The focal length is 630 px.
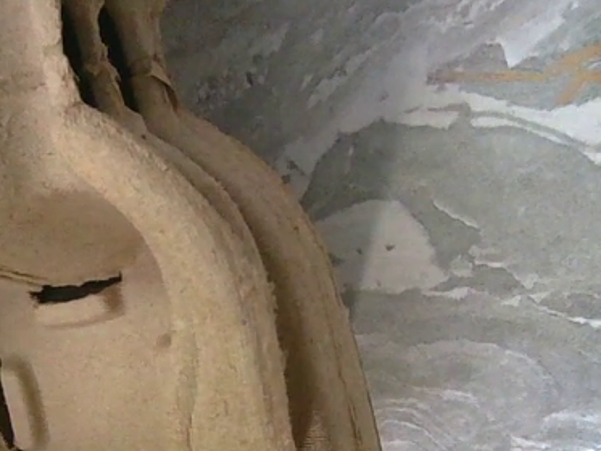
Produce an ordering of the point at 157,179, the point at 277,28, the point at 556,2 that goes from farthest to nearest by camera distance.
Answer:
the point at 277,28, the point at 556,2, the point at 157,179

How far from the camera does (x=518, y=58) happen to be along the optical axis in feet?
0.369

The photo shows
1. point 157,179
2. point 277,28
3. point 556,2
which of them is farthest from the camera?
point 277,28

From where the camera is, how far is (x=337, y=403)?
8.8 centimetres

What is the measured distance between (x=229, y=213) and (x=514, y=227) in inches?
2.43

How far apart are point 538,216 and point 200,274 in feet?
0.225

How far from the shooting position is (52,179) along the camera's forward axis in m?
0.084

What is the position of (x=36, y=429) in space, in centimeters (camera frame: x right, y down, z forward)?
(-5.6, 4.3, 12.6)

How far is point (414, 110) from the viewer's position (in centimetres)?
12.2

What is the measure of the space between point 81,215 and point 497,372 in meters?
0.085

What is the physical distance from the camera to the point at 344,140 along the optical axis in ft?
0.427

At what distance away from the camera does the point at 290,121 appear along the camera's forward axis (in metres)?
0.134

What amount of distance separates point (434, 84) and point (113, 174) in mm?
66

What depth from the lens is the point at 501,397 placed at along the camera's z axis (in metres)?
0.127

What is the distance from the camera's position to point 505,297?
0.122 metres

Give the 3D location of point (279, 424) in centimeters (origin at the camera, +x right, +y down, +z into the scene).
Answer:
(-0.3, 2.4, 7.4)

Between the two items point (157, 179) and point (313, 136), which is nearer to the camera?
point (157, 179)

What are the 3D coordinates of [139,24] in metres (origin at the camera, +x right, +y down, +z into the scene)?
(-0.025, -0.031, 0.097)

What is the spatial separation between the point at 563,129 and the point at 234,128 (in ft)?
0.217

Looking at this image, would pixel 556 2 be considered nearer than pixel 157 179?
No

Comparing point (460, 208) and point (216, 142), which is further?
point (460, 208)

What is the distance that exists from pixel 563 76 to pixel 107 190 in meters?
0.077

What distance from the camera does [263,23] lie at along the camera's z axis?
132mm
